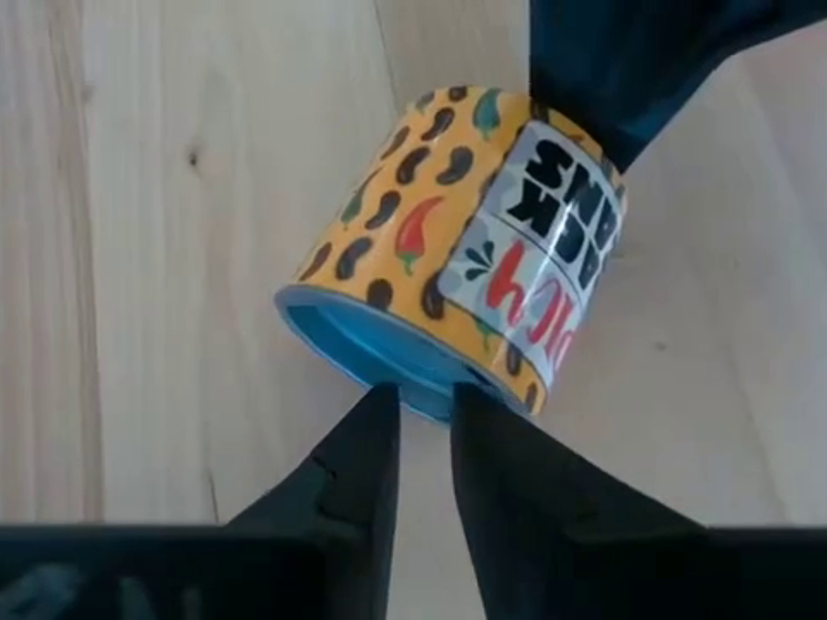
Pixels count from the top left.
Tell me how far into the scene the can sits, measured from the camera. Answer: around 10.9 centimetres
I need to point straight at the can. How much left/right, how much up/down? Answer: 0.1 centimetres to the right; 2.0 centimetres up
